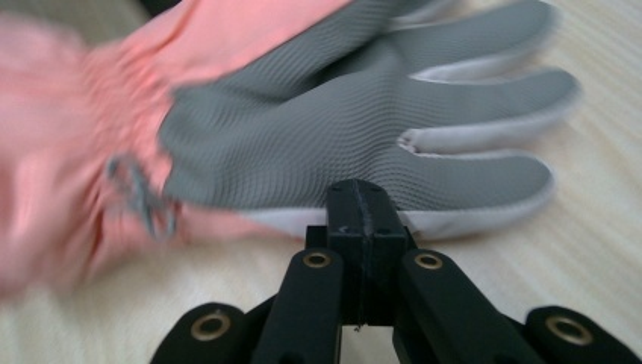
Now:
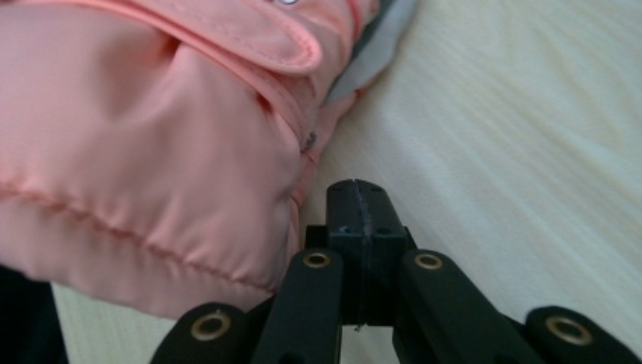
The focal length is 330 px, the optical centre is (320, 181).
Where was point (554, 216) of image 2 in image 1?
out of view
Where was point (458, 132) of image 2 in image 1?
[519, 262]
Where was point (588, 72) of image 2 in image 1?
out of view
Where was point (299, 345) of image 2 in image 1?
on the gripper
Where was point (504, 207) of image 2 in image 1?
out of view
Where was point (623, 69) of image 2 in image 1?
out of view
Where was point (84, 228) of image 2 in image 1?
out of view
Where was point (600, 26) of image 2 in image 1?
out of view
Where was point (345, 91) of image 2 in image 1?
hidden
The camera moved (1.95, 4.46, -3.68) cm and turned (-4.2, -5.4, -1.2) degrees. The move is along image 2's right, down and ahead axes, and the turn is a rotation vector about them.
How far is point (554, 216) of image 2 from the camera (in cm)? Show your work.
In image 1: out of view, so can't triangulate
Depth ≈ 13.1 cm
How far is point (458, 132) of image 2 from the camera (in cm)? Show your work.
In image 1: (519, 262)
Lens distortion: small
Without the rotation = (519, 262) rotated by (4.2, 5.4, 1.2) degrees = (559, 246)
Parallax in y = 246 − 132 = 114 px
Pixels from centre = 246 − 181 = 65 px
Depth = (focal length × move down − pixels from centre × move ahead) / parallax = (330 × 4.46 − 65 × (-3.68)) / 114 = (1471.8 − (-239.2)) / 114 = 1711 / 114 = 15.0 cm
